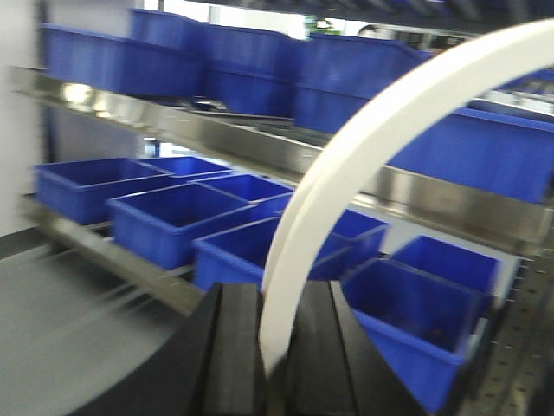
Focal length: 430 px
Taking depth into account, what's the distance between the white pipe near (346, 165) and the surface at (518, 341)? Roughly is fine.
100 cm
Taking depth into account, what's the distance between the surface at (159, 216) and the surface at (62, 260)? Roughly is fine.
76 cm
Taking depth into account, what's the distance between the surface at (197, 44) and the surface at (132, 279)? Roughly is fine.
91 cm
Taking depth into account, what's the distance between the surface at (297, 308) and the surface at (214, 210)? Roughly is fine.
192 cm
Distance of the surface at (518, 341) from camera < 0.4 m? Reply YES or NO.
NO
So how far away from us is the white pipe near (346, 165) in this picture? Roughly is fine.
9 cm
